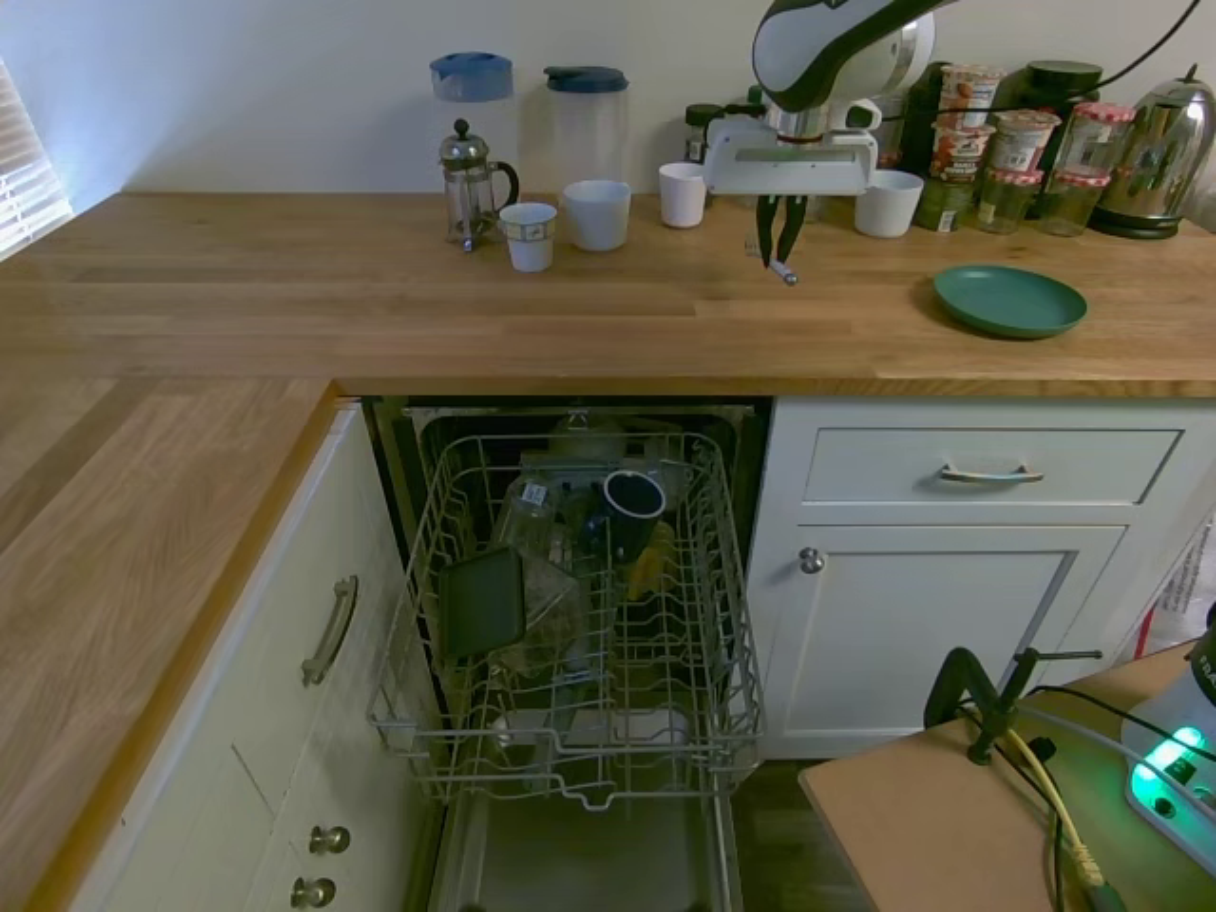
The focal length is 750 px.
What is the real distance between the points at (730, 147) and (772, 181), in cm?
6.7
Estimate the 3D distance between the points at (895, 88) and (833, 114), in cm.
8.9
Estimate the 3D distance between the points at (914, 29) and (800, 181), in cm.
20.9
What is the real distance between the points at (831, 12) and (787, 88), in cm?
7.1
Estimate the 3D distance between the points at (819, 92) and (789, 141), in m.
0.16
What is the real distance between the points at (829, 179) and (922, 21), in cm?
20.4
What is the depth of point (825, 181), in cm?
88.6
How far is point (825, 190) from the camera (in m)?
0.89
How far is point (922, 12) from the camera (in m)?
0.59
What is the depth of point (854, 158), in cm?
87.3
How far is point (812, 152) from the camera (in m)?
0.87
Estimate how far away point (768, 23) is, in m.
0.68
